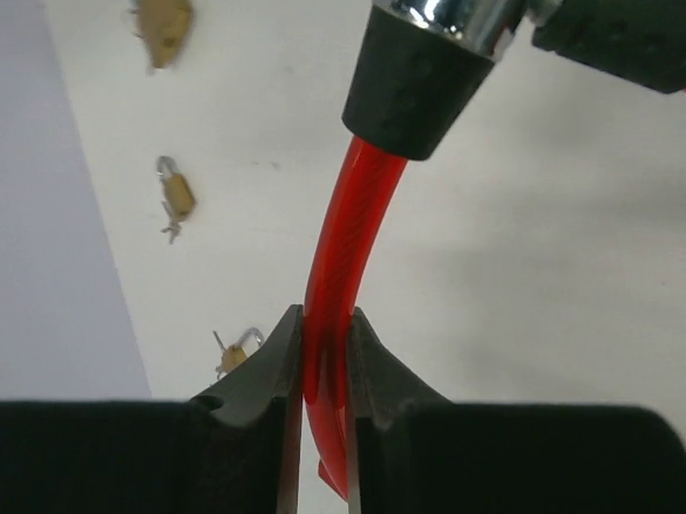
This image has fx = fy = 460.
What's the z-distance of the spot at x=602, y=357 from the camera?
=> About 0.179 m from the camera.
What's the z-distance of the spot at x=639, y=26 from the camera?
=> About 0.070 m from the camera.
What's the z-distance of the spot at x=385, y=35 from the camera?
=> About 0.071 m from the camera.
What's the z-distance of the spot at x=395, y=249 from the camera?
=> About 0.241 m from the camera.
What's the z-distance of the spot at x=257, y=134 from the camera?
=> About 0.299 m from the camera.
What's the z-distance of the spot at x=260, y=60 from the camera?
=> About 0.275 m from the camera.
